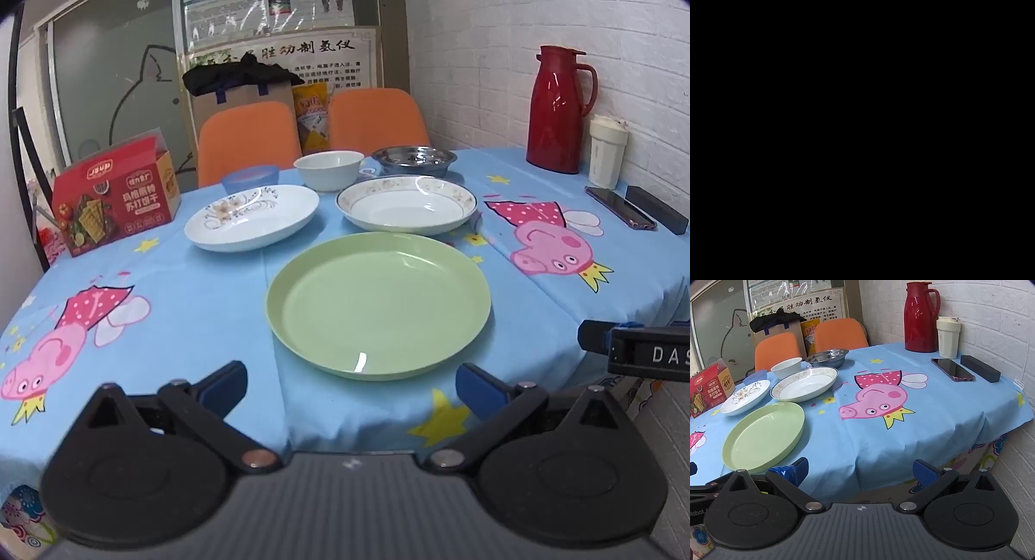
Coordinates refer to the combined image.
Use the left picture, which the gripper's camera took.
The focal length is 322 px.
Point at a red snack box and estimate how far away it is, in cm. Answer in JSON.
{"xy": [115, 198], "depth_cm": 40.5}
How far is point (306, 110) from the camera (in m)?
1.25
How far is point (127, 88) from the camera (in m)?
1.03
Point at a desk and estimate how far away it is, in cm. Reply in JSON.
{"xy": [206, 311], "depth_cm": 27.2}
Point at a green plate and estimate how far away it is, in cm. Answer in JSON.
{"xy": [378, 305], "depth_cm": 26.4}
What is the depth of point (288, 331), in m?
0.24
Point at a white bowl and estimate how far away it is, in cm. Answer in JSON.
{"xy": [329, 170], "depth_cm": 45.5}
